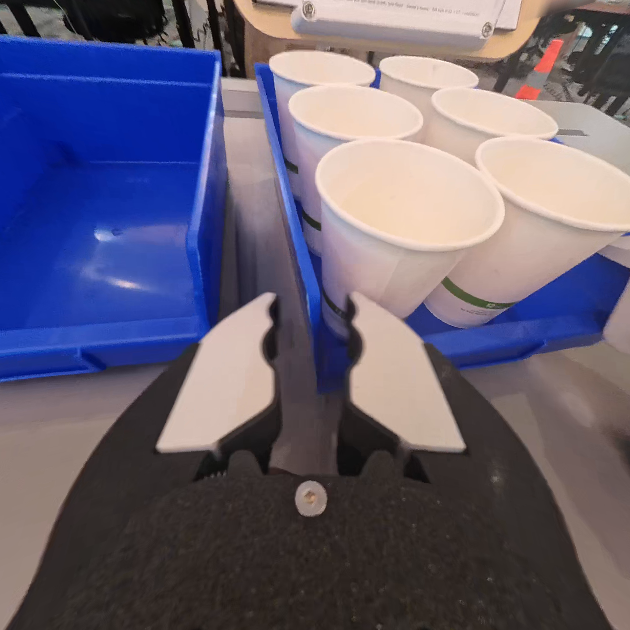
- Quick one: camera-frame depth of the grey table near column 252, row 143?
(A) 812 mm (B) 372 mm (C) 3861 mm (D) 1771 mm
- (B)
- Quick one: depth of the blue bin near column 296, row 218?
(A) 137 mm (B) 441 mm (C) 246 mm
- (A)
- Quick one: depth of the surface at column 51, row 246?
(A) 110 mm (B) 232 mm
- (B)
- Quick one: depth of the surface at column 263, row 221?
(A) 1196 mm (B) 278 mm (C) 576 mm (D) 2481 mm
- (B)
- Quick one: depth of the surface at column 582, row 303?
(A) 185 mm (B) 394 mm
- (A)
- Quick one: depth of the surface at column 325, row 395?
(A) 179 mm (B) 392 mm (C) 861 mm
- (A)
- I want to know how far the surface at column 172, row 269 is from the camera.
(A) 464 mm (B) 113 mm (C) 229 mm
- (C)
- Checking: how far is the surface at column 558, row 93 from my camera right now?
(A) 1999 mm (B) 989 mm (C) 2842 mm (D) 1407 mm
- (C)
